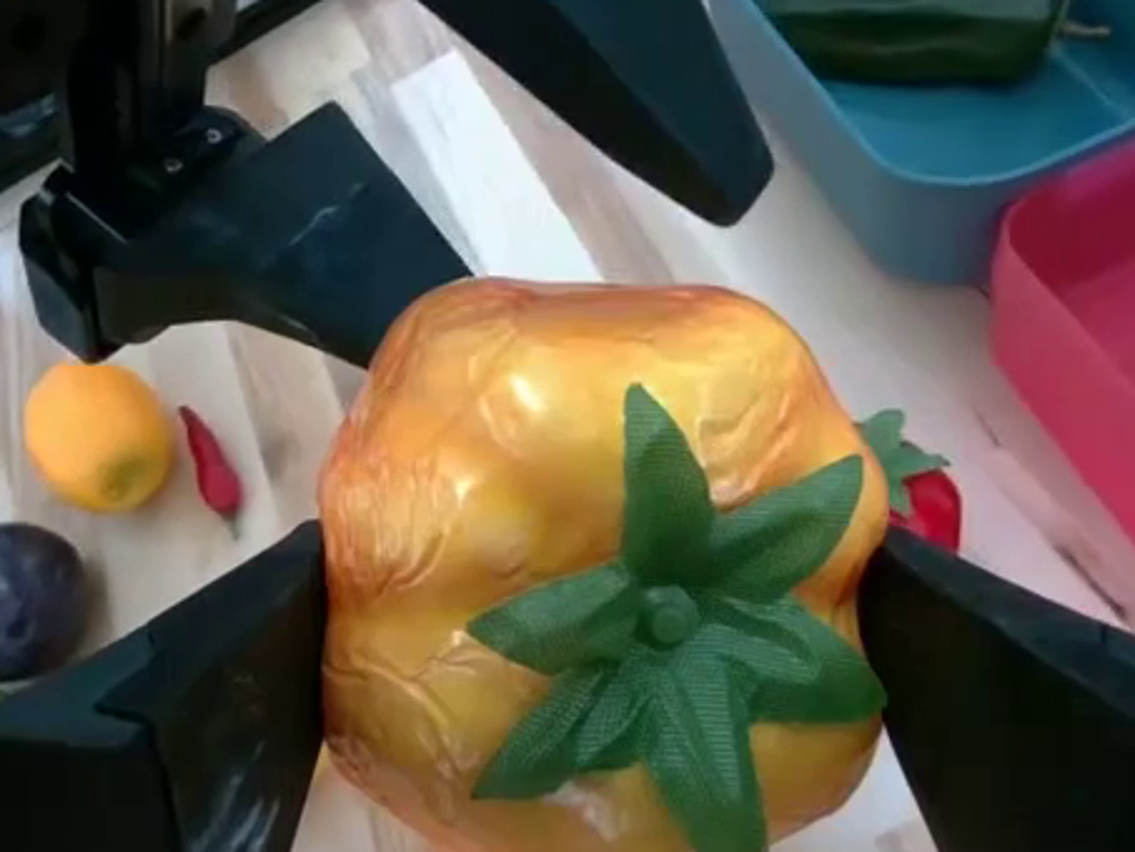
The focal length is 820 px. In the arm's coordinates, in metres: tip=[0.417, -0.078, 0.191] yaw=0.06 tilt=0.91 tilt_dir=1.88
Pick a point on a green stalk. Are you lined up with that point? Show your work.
Green stalk: pixel (672, 602)
Where the gripper would land, going straight down: (600, 558)
Error right in the picture ≈ 0.011 m
Error up in the picture ≈ -0.013 m
Picture right, in the arm's axes = (cos(yaw), sin(yaw)) = (cos(0.06), sin(0.06)) = (0.998, 0.060)
Picture up, in the arm's axes = (-sin(yaw), cos(yaw)) = (-0.060, 0.998)
Move = error right * picture right + error up * picture up = 0.011 * (0.998, 0.060) + (-0.013) * (-0.060, 0.998) = (0.012, -0.012) m
Goal = tip + move = (0.417, -0.078) + (0.012, -0.012) = (0.429, -0.090) m
Length of the move = sqrt(0.012^2 + (-0.012)^2) = 0.017 m
Lined up (within 0.02 m)? 0.017 < 0.02, so yes
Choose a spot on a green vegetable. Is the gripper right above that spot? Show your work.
Green vegetable: pixel (920, 23)
Where the gripper would land, going straight down: (600, 558)
Error right in the picture ≈ 0.112 m
Error up in the picture ≈ 0.268 m
Picture right, in the arm's axes = (cos(yaw), sin(yaw)) = (cos(0.06), sin(0.06)) = (0.998, 0.060)
Picture up, in the arm's axes = (-sin(yaw), cos(yaw)) = (-0.060, 0.998)
Move = error right * picture right + error up * picture up = 0.112 * (0.998, 0.060) + 0.268 * (-0.060, 0.998) = (0.096, 0.274) m
Goal = tip + move = (0.417, -0.078) + (0.096, 0.274) = (0.513, 0.196) m
Length of the move = sqrt(0.096^2 + 0.274^2) = 0.290 m
Lined up (within 0.02 m)? 0.290 >= 0.02, so no
